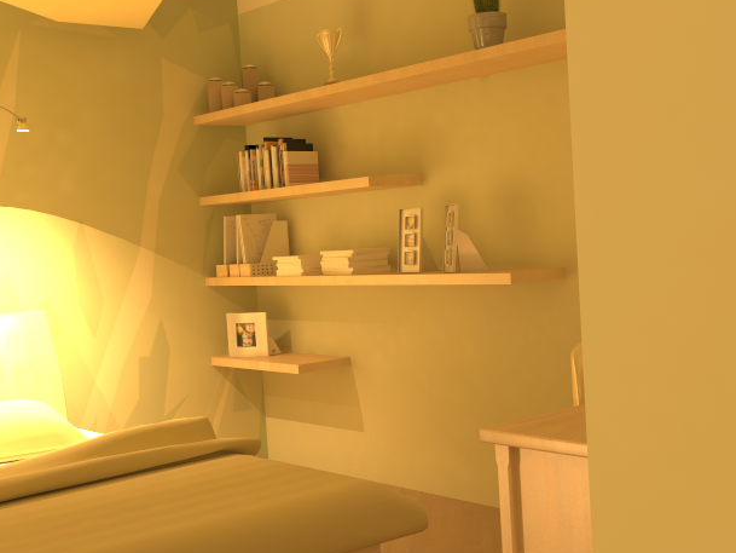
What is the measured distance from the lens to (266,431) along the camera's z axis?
562 centimetres

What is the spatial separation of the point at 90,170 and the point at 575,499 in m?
3.49

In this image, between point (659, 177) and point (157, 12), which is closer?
point (659, 177)

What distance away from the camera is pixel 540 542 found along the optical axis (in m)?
2.20

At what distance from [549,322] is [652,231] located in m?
2.80

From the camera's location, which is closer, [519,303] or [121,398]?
[519,303]

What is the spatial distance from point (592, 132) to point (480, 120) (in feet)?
9.69

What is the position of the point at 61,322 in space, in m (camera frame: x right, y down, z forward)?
(-1.39, 0.21, 4.92)

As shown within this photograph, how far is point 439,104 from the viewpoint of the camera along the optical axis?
4.43 meters

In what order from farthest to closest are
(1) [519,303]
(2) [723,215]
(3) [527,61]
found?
(1) [519,303]
(3) [527,61]
(2) [723,215]

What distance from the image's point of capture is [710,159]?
3.99ft

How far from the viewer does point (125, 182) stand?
5.13 m

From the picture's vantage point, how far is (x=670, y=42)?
1.25 metres

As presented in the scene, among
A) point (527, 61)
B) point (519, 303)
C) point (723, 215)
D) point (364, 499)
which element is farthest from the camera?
point (519, 303)

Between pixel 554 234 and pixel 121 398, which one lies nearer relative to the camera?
pixel 554 234

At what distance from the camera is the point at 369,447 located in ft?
16.3

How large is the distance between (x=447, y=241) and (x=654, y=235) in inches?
114

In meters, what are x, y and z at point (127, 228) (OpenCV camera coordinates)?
(-1.14, -0.23, 5.14)

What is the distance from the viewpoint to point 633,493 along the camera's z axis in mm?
1333

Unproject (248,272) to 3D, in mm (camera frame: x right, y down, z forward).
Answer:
(-570, -17, 5141)

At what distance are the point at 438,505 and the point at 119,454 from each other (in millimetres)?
1408

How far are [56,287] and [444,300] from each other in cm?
178

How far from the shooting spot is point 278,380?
5.50m
